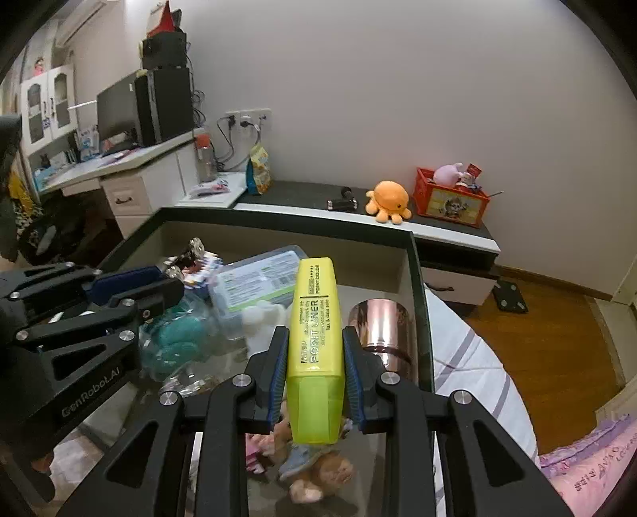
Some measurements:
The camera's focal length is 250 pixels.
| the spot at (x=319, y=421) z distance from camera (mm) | 88 |
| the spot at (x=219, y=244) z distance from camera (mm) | 256 |
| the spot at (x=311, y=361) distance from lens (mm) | 99 |
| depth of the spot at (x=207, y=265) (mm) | 214 |
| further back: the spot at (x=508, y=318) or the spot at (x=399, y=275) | spot at (x=508, y=318) |
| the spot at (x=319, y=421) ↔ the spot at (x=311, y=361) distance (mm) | 27 |
